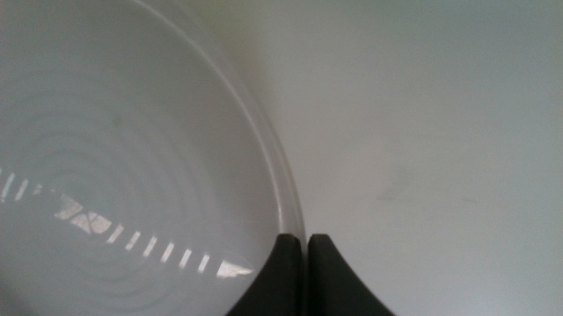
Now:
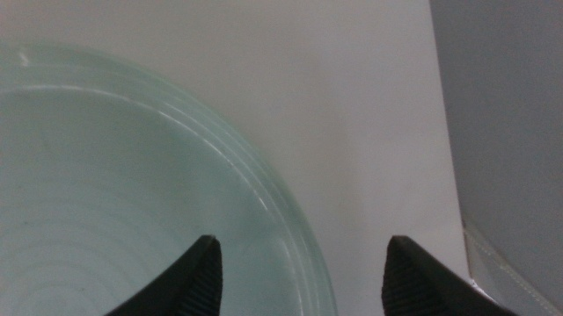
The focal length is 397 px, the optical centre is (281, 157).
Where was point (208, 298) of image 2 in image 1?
on the gripper
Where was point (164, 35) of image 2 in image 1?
out of view
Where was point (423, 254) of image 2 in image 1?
on the gripper
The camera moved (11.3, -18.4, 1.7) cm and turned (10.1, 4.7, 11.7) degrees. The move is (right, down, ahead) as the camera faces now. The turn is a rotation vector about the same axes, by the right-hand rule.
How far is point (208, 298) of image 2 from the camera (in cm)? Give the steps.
Same point in image 1: it moves with the camera, so can't triangulate
Depth ≈ 10.1 cm
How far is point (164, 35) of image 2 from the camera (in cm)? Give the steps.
Same point in image 1: out of view, so can't triangulate
Depth ≈ 14.7 cm
